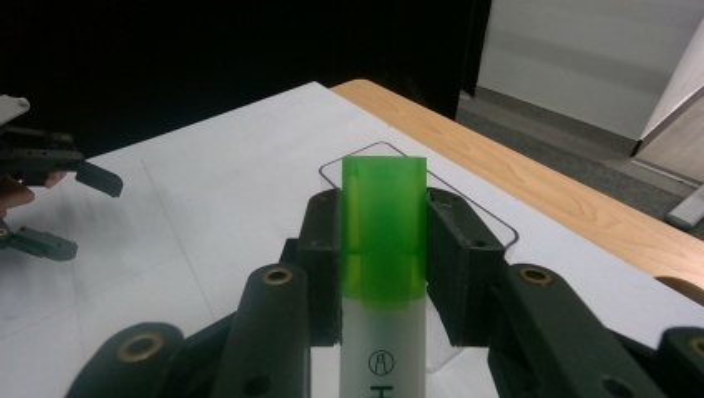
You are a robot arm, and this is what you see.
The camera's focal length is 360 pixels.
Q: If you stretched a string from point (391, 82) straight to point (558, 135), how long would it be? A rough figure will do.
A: approx. 789 mm
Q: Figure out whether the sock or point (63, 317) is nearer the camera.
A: sock not visible
